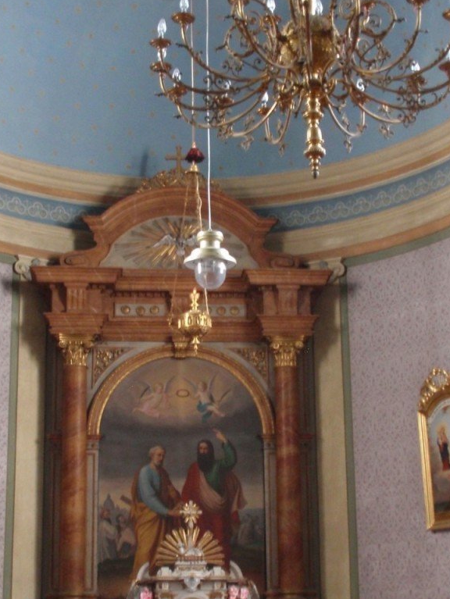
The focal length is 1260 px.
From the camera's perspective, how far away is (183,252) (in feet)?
44.8

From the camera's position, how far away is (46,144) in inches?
544

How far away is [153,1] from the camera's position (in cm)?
1361

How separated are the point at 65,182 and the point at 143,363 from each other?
7.29 ft

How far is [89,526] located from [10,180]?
3.77 metres

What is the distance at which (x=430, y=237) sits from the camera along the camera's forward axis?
1300 cm

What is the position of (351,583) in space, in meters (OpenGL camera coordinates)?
(1.29, -2.91, -12.91)

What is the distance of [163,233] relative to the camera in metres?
13.7

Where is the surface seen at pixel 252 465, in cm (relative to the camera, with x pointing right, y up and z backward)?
(29, -174, -1322)

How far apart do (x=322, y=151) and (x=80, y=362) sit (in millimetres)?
6969

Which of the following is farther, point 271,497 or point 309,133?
point 271,497

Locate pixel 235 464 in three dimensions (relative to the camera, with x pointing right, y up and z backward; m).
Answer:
(0.11, -1.73, -13.22)

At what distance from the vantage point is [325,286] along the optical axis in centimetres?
1365

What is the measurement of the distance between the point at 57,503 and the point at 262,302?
2998 mm

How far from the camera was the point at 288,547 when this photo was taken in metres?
12.7

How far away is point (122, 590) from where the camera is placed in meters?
12.7

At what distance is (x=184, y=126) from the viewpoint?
46.7ft

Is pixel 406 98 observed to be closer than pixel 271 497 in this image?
Yes

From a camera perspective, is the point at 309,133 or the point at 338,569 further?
the point at 338,569

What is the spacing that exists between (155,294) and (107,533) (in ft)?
8.49

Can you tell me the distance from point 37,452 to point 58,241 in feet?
7.67
